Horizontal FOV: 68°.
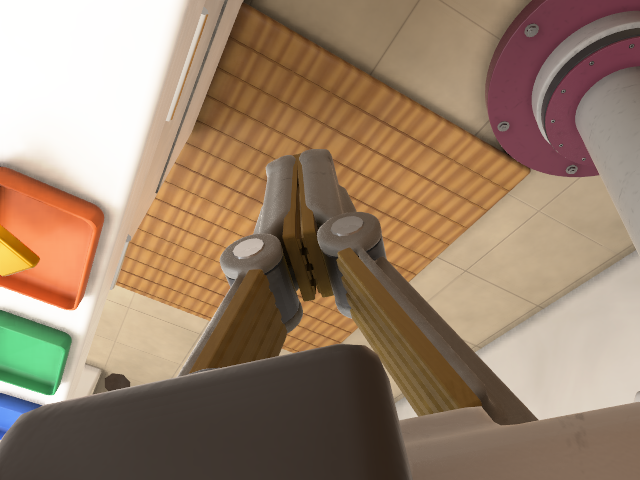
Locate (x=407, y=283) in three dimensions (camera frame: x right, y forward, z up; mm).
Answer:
(20, 112, -10)

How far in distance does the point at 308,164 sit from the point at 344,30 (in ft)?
3.152

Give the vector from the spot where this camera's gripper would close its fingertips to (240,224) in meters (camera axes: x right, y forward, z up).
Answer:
(-0.234, 1.264, 0.032)

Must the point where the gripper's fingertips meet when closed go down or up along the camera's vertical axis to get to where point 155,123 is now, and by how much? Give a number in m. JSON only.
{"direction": "up", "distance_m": 0.061}

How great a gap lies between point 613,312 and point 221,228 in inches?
45.60

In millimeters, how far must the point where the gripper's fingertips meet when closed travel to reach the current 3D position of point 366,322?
69

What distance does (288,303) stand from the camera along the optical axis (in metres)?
0.131

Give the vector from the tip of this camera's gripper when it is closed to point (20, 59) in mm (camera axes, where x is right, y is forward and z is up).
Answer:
(-165, 99, 88)

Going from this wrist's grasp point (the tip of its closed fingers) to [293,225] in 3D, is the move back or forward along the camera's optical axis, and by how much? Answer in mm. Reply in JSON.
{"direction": "back", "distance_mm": 38}

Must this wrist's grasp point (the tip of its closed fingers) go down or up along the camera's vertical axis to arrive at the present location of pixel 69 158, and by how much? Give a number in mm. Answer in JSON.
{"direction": "up", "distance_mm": 40}

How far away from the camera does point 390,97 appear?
1092 mm

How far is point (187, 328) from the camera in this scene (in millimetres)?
1928

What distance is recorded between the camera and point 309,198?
14.4 cm

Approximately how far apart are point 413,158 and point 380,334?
44.94 inches

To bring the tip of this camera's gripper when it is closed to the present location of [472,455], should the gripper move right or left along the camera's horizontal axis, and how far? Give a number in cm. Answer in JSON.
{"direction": "right", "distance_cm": 2.1}

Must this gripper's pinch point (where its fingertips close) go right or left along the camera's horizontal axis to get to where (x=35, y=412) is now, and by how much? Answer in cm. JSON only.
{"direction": "left", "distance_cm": 1.8}

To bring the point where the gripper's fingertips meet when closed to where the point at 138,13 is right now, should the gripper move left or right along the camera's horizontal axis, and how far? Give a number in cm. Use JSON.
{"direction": "left", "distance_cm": 8.8}

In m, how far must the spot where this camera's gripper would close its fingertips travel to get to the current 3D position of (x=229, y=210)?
1.254

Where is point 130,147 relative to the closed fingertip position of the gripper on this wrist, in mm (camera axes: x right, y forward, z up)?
(-117, 134, 45)

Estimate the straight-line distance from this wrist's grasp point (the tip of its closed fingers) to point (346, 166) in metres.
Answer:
1.083
